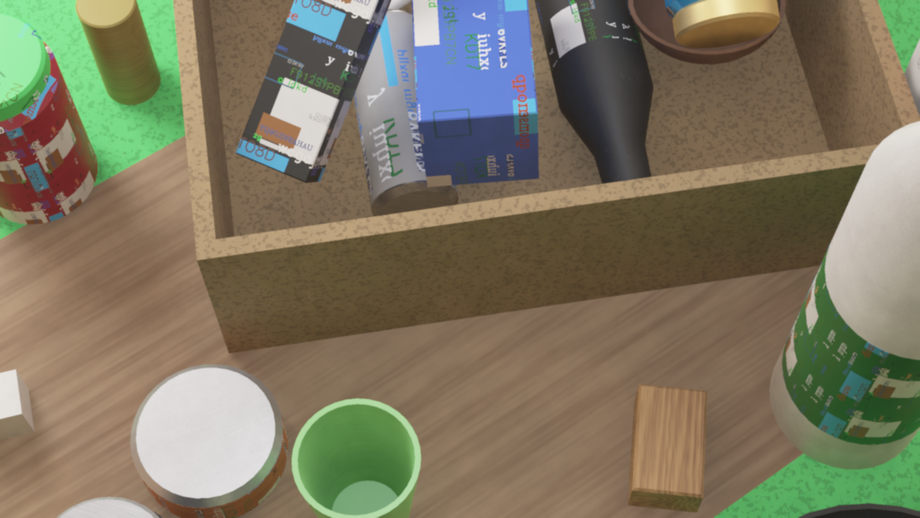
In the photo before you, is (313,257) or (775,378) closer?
(313,257)

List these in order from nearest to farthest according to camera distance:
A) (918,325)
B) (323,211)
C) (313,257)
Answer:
(918,325), (313,257), (323,211)

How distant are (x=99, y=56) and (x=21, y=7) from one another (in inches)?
4.63

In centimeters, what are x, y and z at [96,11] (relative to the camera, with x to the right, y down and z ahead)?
(-21.9, -14.9, 90.9)

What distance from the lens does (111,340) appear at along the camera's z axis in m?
0.902

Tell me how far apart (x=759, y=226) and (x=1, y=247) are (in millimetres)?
459

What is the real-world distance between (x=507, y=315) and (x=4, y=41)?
33.0 centimetres

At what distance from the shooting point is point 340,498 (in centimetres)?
85.2

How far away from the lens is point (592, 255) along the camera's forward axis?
861 millimetres

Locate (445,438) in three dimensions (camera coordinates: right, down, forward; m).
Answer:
(-0.009, 0.104, 0.872)

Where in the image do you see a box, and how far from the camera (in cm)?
(475, 91), 82.6 cm

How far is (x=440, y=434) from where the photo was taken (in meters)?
0.873

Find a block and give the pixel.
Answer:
[668, 448]

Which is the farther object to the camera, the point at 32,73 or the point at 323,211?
the point at 323,211

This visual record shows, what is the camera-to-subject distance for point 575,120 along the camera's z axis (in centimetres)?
92.7

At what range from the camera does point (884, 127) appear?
2.808 feet

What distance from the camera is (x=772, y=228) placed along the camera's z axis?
867 millimetres

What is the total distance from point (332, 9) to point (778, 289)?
317mm

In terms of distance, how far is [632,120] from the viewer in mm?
913
